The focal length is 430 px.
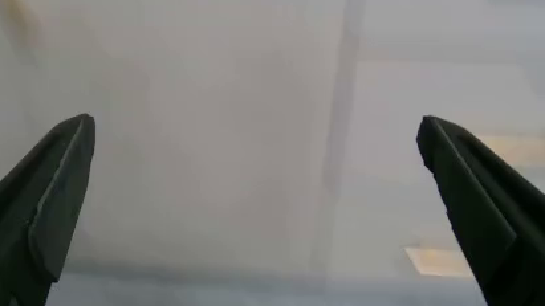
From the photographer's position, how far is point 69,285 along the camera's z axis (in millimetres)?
771

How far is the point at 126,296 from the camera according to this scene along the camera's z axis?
76.0 centimetres

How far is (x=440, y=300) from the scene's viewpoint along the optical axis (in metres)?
0.78

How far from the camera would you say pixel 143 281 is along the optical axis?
2.564 feet
